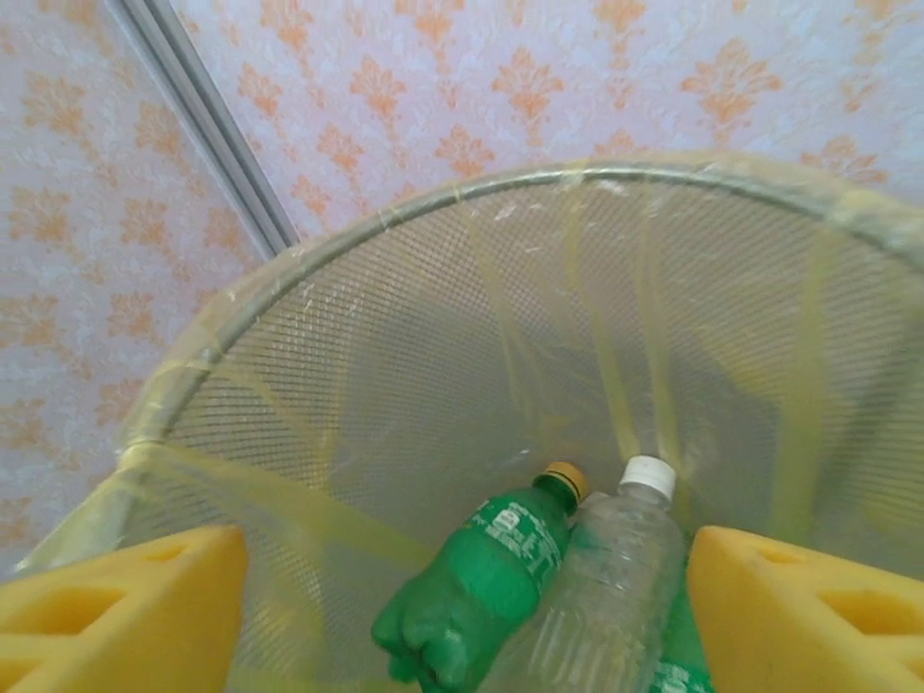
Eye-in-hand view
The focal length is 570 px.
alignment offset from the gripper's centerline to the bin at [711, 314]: right by 10.5 centimetres, then down by 2.3 centimetres
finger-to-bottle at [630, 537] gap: 25.4 centimetres
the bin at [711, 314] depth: 24.3 centimetres
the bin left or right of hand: right
